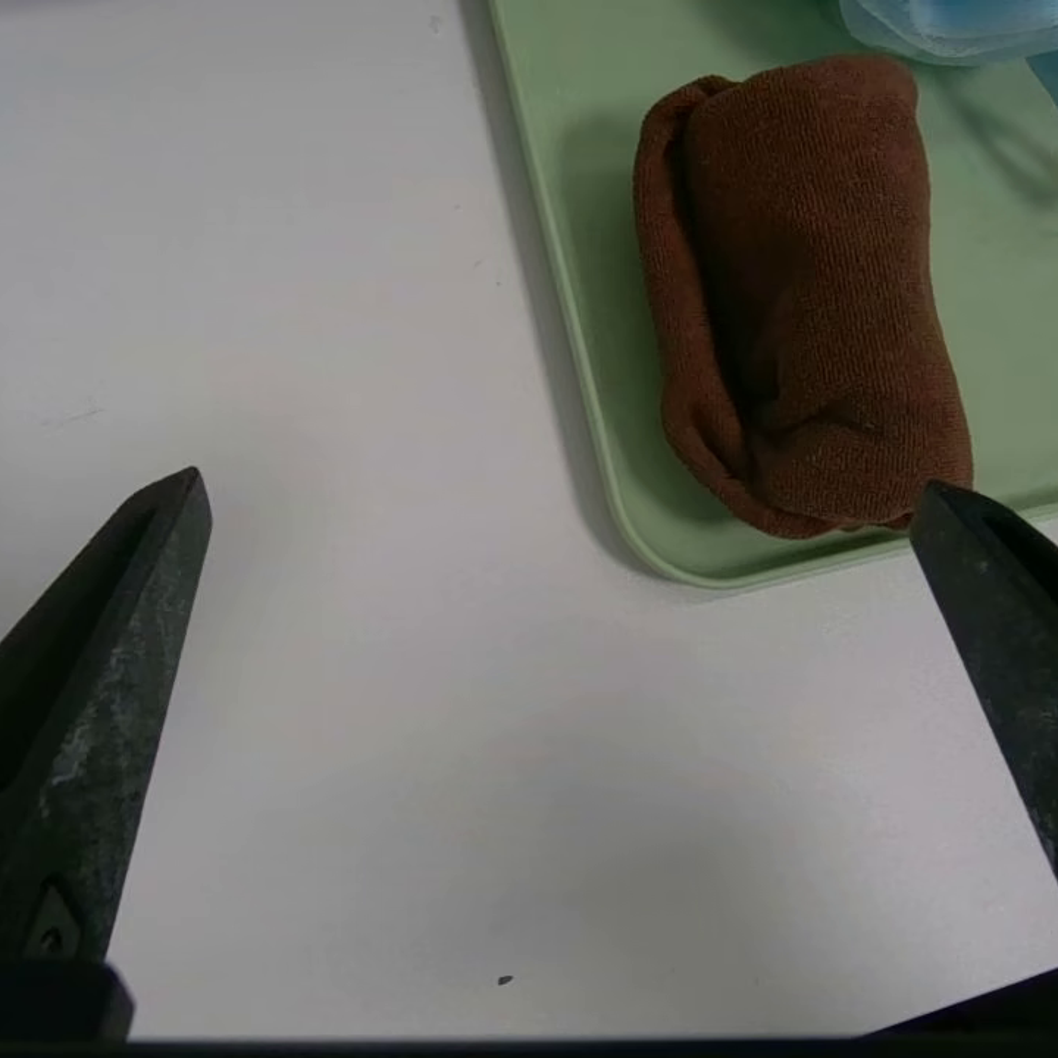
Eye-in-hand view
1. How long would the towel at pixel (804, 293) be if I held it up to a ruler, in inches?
4.9 in
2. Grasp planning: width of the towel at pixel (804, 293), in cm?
7.3 cm
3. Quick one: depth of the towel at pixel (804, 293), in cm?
24.4 cm
